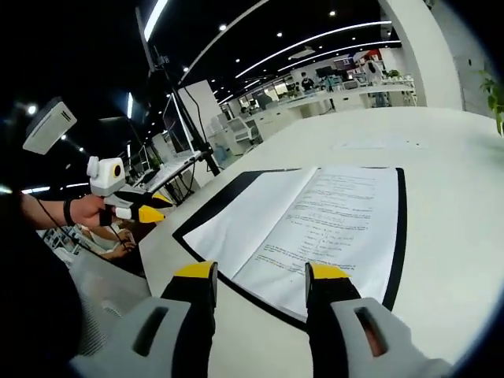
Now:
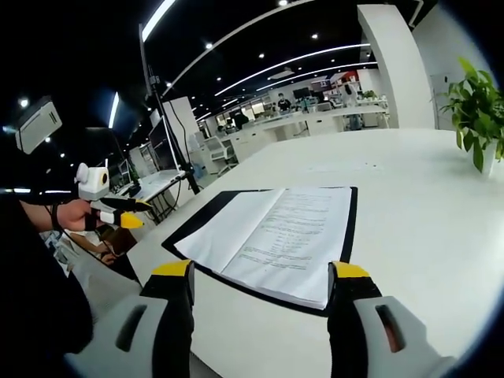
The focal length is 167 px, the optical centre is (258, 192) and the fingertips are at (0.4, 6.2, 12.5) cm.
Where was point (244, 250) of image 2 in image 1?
[264, 248]
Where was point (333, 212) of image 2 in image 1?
[379, 199]
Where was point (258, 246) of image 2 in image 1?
[283, 245]
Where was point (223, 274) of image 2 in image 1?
[235, 280]
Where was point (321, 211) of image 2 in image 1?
[365, 198]
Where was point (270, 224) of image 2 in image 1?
[300, 213]
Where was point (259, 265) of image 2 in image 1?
[283, 273]
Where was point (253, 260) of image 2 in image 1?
[275, 264]
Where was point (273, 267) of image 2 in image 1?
[302, 277]
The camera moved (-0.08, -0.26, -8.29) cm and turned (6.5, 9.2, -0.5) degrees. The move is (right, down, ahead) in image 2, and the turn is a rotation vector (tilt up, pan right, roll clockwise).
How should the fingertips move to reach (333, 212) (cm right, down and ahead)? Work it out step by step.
Same point in image 1: (379, 199)
Lens distortion: too large to triangulate
Depth ≈ 31.9 cm
Right of the camera ≈ 15.5 cm
Down from the camera ≈ 4.1 cm
From the fingertips = (right, down, depth) − fingertips = (15.5, 4.1, 31.9) − (0.4, 6.2, 12.5) = (15.1, -2.1, 19.4) cm
Is that point where the fingertips would close? no
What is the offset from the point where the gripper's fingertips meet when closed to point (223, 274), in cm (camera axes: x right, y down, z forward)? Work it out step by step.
Same point in image 1: (235, 280)
Lens distortion: significant, but it mostly cancels in the depth
Without the rotation = (235, 280) rotated by (-6.5, -9.2, 0.5) degrees = (203, 310)
Shift in y = 310 − 274 = 36 px
Pixels from centre = 310 − 192 = 118 px
Depth = (focal length × move down − pixels from centre × move ahead) ÷ shift = (167 × (-0.26) − 118 × (-8.29)) ÷ 36 = (-43.42 − (-978.22)) ÷ 36 = 934.8 ÷ 36 = 26.0 cm
Right of the camera ≈ -6.1 cm
Down from the camera ≈ 14.2 cm
From the fingertips = (right, down, depth) − fingertips = (-6.1, 14.2, 26.0) − (0.4, 6.2, 12.5) = (-6.5, 8.0, 13.5) cm
Is that point where the fingertips would close? no
